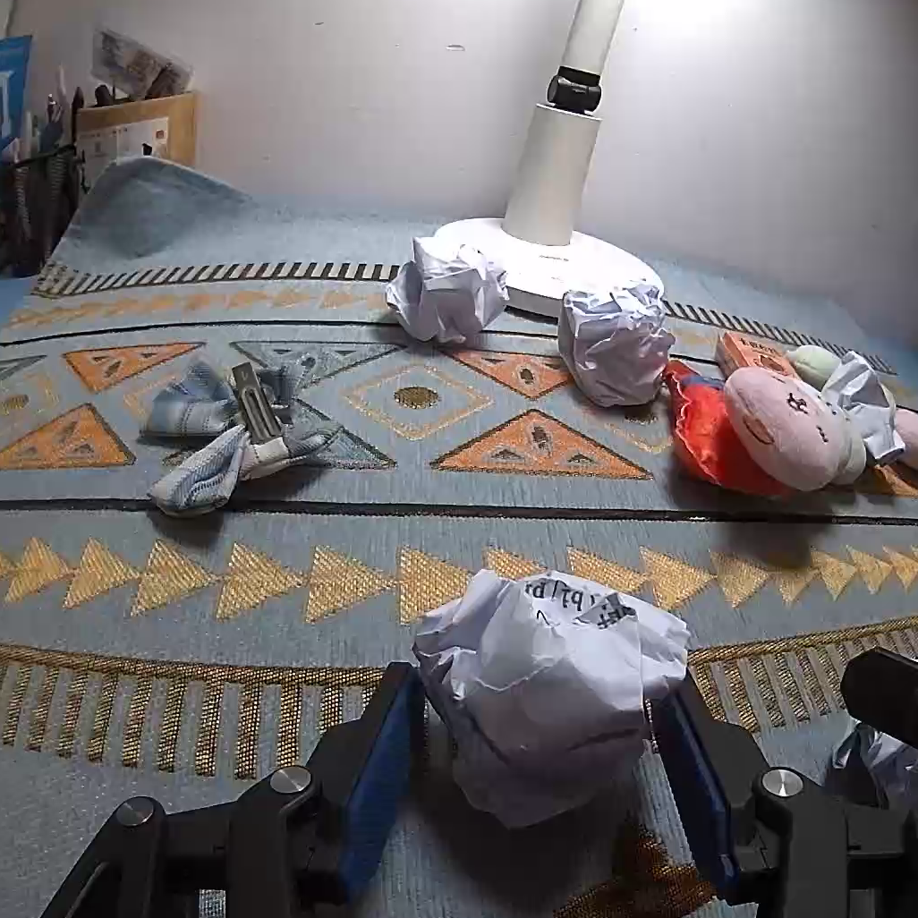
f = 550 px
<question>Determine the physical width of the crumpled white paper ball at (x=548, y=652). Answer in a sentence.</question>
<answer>Edge to edge, the crumpled white paper ball at (x=548, y=652) spans 0.048 m.</answer>
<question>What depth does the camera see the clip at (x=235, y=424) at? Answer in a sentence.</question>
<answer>The estimated depth of the clip at (x=235, y=424) from the camera is 0.167 m.</answer>
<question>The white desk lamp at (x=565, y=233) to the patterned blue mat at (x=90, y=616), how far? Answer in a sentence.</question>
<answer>The distance separating the white desk lamp at (x=565, y=233) and the patterned blue mat at (x=90, y=616) is roughly 0.351 m.</answer>
